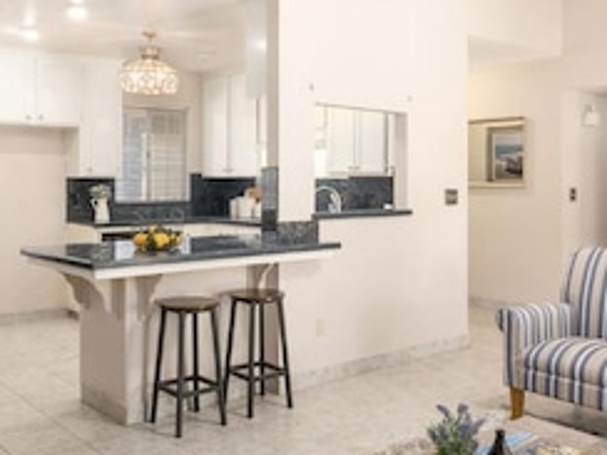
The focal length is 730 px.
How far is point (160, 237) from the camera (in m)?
4.250
